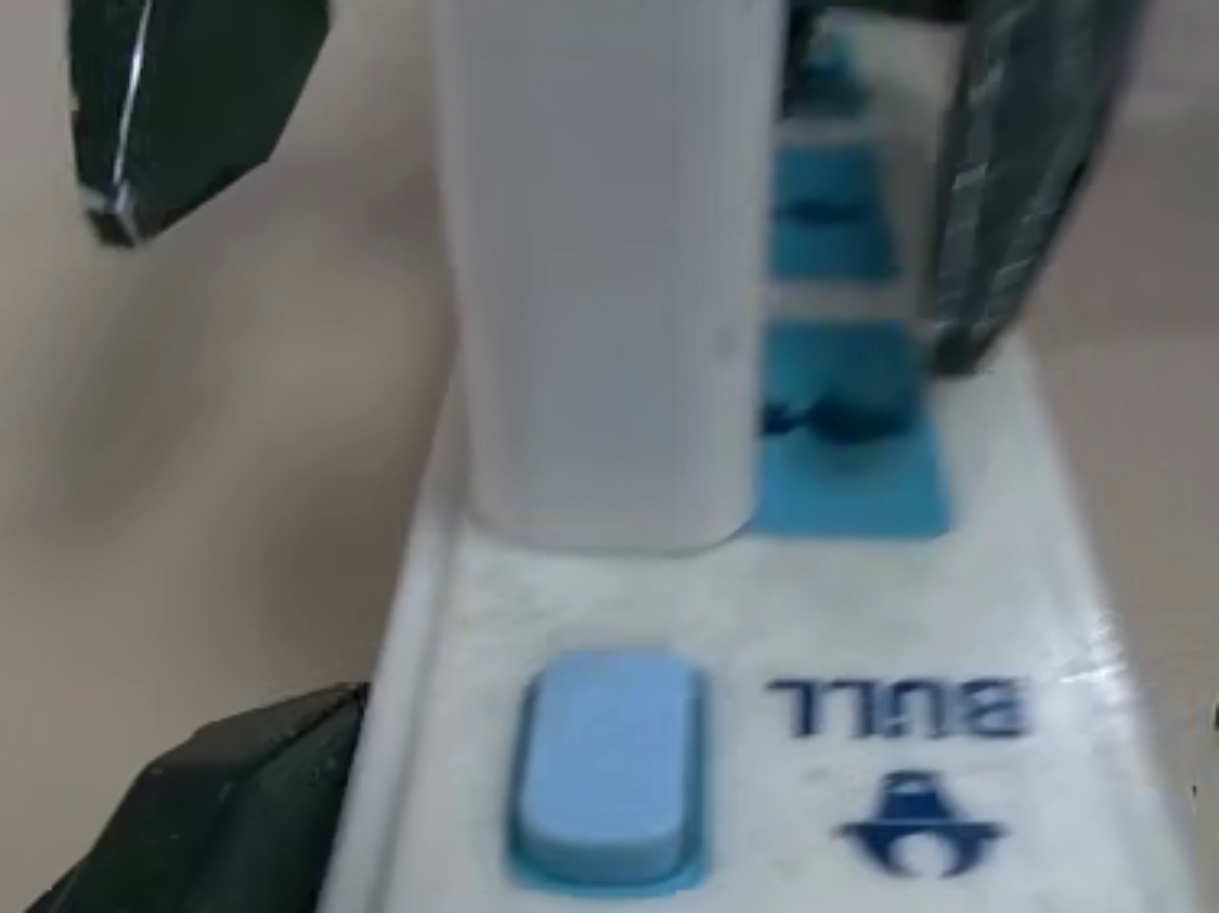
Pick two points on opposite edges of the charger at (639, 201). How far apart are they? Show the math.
Physical span ~ 2.2 cm
Edges: (443, 201), (768, 201)
Apparent span = 768 - 443 = 325 px
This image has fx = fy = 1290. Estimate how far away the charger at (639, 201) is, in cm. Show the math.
Distance = focal length * physical span / apparent span = 1290 * 2.2 / 325 = 8.7 cm
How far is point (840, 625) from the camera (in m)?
0.102
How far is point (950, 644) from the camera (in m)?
0.100
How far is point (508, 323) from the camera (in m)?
0.091
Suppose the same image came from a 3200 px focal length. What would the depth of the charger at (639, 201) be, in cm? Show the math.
Distance = focal length * physical span / apparent span = 3200 * 2.2 / 325 = 21.7 cm
